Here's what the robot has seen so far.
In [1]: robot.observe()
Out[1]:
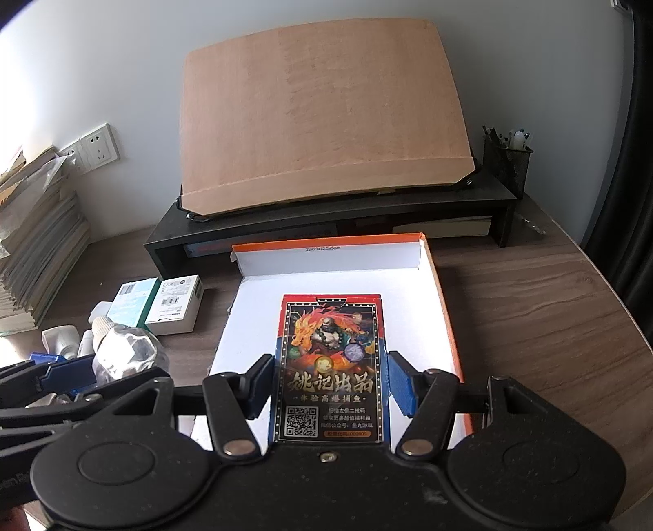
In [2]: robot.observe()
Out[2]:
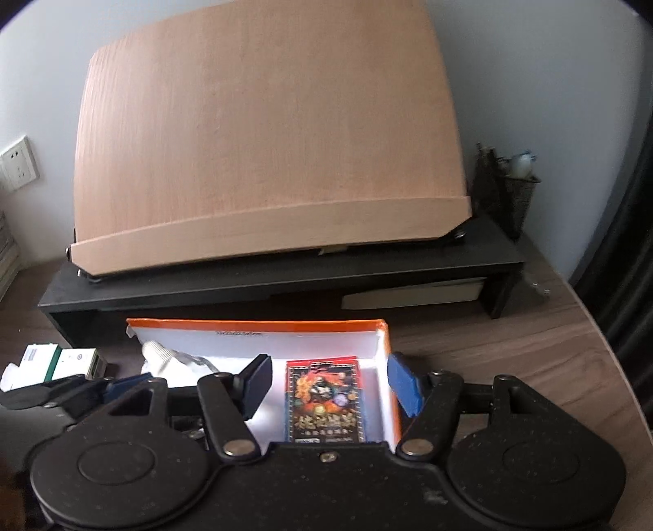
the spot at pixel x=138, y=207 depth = 22.8 cm.
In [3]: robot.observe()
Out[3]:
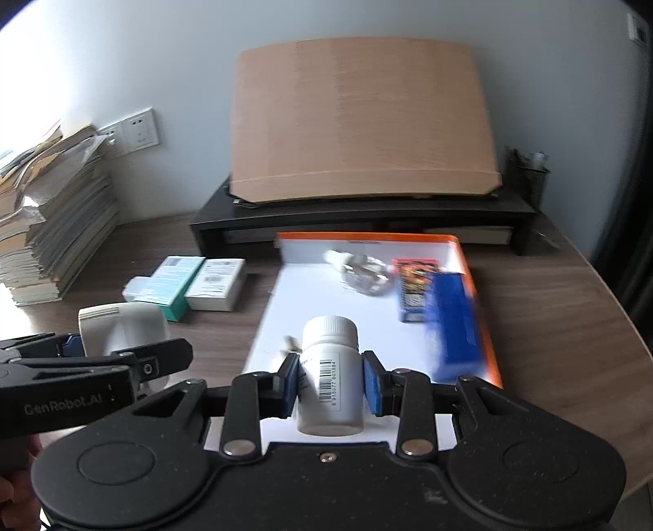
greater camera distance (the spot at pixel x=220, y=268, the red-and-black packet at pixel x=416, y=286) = The spot at pixel x=220, y=268.
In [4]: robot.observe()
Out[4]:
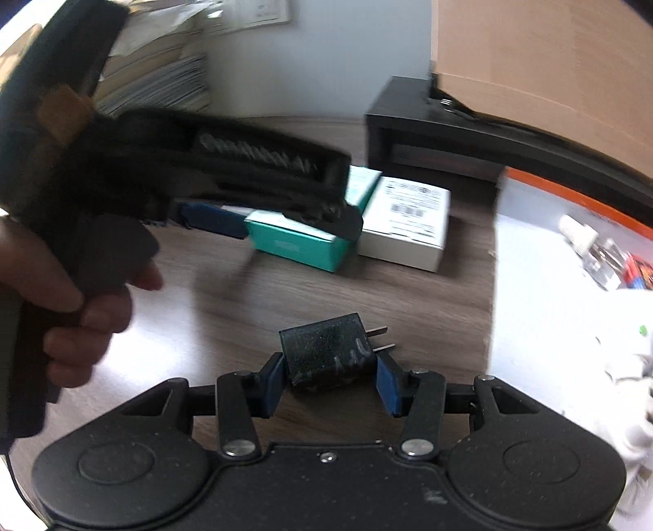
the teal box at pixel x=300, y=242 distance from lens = 20.0 cm.
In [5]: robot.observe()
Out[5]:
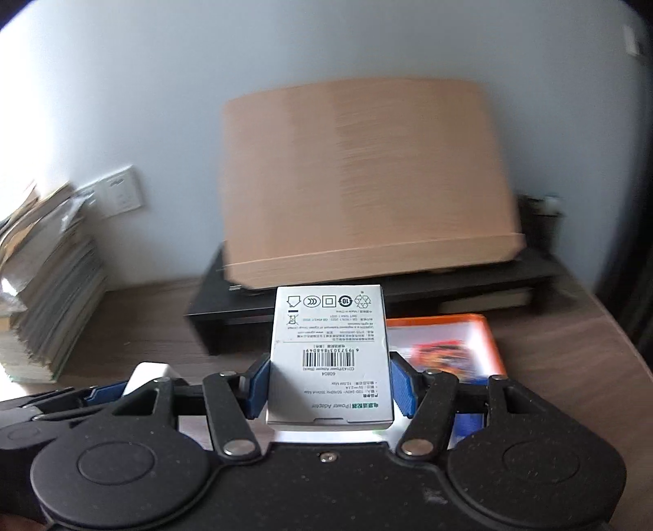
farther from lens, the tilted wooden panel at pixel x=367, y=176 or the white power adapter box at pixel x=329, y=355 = The tilted wooden panel.
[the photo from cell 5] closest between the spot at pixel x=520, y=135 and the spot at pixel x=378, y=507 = The spot at pixel x=378, y=507.
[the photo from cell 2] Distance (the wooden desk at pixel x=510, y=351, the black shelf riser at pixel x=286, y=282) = 21.2 cm.
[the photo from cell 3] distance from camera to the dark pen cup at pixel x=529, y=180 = 43.9 cm.
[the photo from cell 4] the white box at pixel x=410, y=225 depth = 20.3 cm.
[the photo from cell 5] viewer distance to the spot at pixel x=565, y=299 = 37.6 cm.
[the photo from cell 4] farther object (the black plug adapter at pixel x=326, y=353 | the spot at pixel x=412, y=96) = The spot at pixel x=412, y=96.
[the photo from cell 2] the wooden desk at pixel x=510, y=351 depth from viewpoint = 24.5 cm.
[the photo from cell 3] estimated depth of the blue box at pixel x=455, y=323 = 23.1 cm.
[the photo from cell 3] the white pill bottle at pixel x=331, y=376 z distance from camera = 11.8 cm.
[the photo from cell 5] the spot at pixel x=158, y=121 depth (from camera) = 39.2 cm.
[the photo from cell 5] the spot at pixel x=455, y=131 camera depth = 34.5 cm.
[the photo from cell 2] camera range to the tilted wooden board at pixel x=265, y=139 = 22.5 cm.
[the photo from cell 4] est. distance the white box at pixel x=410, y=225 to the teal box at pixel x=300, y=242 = 7.6 cm.
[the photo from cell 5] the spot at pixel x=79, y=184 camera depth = 43.4 cm.
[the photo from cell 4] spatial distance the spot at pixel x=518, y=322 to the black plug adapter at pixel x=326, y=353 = 13.2 cm.
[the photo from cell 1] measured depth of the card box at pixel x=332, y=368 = 13.3 cm.
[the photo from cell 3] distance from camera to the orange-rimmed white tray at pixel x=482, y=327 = 24.2 cm.
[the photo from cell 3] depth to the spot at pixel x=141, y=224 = 58.1 cm.
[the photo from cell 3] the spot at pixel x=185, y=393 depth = 8.0 cm.
